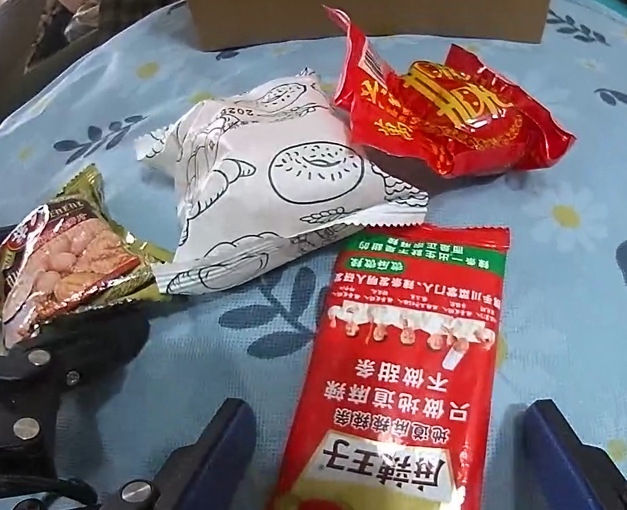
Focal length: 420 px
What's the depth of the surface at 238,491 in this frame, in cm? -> 11 cm.
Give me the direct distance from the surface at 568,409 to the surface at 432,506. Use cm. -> 5 cm.
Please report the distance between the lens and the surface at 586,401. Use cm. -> 10 cm.
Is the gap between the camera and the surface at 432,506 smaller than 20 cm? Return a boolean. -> True
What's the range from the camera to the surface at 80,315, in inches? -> 4 in.
